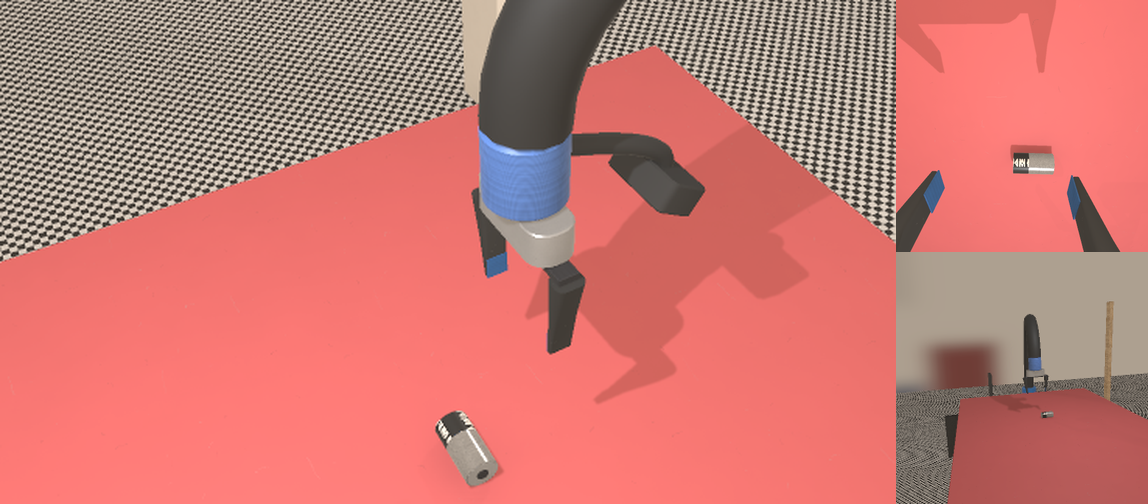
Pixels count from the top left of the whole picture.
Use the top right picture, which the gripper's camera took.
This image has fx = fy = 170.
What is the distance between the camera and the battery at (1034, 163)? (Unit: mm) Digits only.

205

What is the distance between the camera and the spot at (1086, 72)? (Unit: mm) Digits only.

173

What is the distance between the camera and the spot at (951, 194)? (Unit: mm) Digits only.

266

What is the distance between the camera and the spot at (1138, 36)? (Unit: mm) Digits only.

158

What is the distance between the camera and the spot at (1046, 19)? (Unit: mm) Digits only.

150

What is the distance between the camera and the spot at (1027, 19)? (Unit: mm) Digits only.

149

